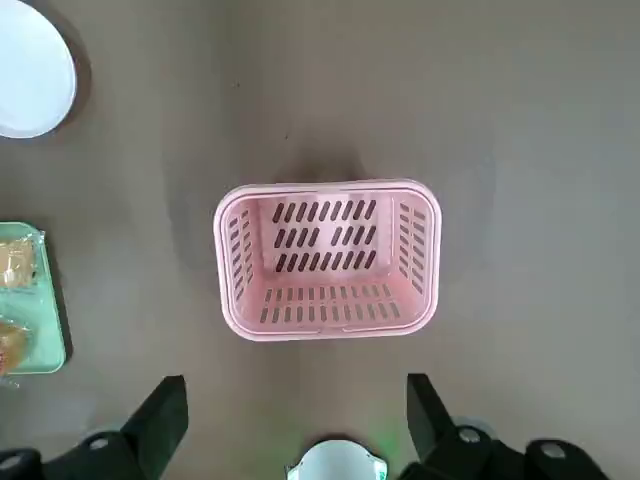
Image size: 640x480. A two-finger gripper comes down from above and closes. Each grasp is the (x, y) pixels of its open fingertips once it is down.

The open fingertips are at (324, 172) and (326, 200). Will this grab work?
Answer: Yes

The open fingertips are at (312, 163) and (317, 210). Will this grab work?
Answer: Yes

